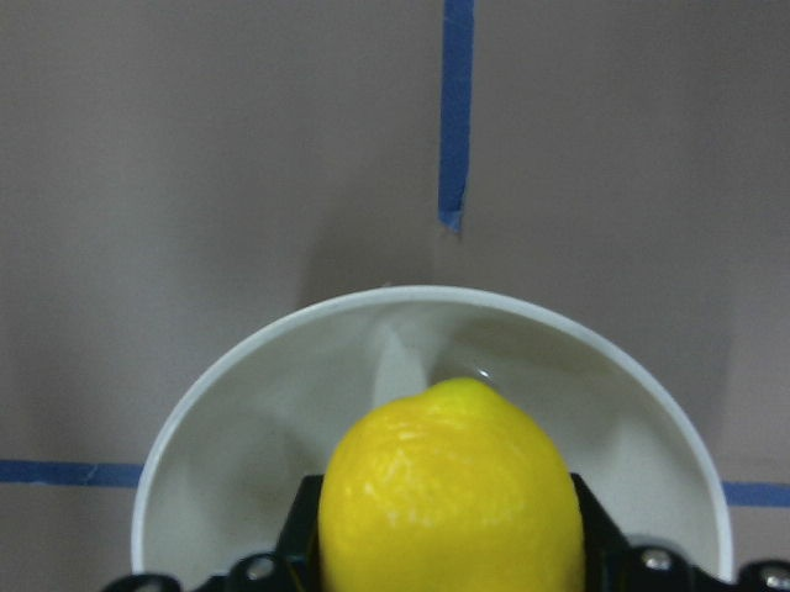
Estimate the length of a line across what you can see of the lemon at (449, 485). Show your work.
True size ≈ 5.9 cm
Edge pixels: (324, 485), (572, 485)
Size in the image = 572 − 324 = 248 px
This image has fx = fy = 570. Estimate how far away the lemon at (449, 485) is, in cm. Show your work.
Distance = focal length × true size ÷ size in the image = 570 × 5.9 ÷ 248 = 13.6 cm
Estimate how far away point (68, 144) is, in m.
0.199
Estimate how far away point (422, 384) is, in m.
0.207
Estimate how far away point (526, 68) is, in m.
0.186
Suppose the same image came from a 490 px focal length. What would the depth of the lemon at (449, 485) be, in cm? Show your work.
Distance = focal length × true size ÷ size in the image = 490 × 5.9 ÷ 248 = 11.7 cm
